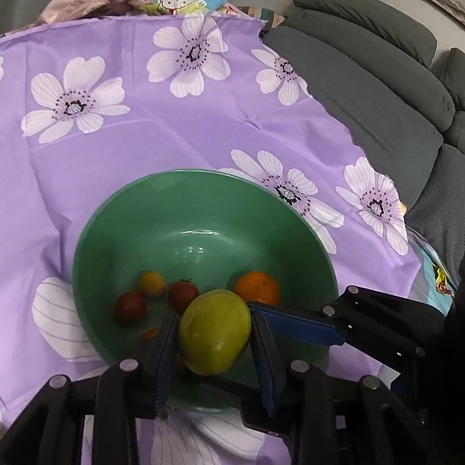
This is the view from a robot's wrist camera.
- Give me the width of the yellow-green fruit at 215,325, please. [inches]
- Approx. 1.2 inches.
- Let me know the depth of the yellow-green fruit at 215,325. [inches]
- Approx. 3.8 inches.
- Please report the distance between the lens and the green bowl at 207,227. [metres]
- Approx. 0.262 metres.
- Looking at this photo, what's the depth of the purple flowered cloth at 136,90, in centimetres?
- Approx. 44.7 centimetres.
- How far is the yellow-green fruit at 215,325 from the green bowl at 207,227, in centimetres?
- Approx. 17.6 centimetres.
